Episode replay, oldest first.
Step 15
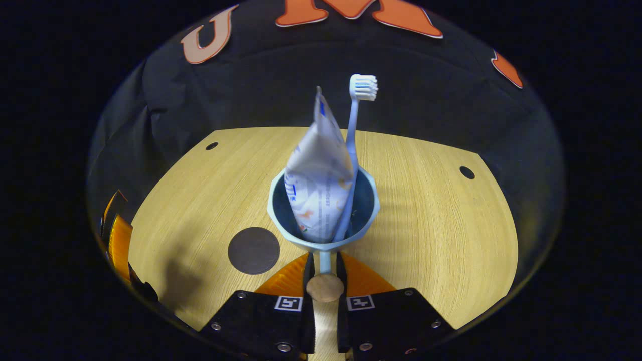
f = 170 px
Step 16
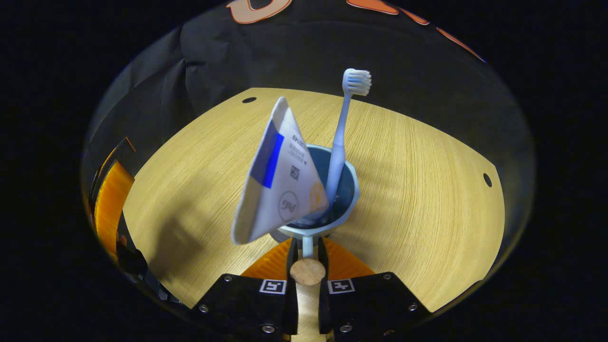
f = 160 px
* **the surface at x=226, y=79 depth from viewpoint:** 18.2 in
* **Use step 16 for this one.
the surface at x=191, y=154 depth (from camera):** 12.7 in
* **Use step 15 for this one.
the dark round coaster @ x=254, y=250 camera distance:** 7.7 in
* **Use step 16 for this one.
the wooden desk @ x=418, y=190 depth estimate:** 8.3 in
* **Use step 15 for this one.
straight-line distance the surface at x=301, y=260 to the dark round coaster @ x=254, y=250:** 4.6 in
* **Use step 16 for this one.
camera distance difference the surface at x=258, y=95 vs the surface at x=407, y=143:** 8.9 in
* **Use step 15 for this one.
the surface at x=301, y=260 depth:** 4.6 in
